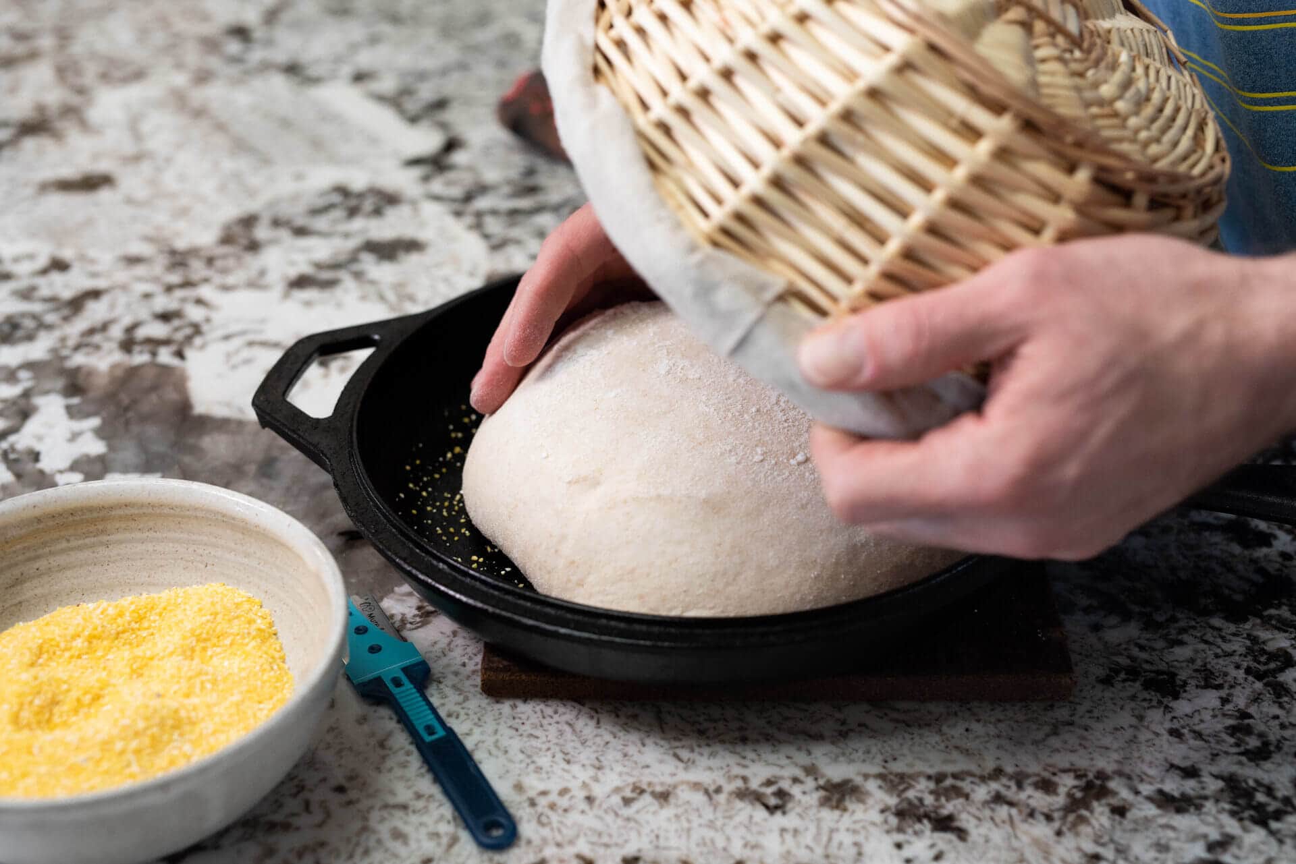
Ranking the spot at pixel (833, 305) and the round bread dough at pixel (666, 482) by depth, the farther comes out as the round bread dough at pixel (666, 482).
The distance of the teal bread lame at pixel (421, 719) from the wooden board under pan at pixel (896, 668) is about 6.8 in.
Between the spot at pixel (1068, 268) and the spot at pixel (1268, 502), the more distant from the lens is the spot at pixel (1268, 502).
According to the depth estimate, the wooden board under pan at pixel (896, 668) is 22.9 in from the camera.
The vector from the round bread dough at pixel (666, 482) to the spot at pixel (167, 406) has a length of 12.5 in.
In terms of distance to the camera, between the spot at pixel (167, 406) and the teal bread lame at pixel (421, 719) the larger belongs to the spot at pixel (167, 406).
